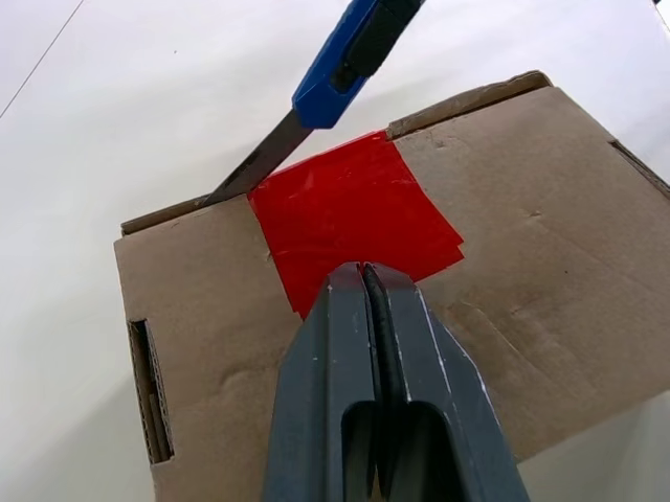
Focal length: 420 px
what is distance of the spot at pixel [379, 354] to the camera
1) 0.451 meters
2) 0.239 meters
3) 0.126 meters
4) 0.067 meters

4

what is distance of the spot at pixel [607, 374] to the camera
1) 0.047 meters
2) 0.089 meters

2

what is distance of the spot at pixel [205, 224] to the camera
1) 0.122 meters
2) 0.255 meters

1

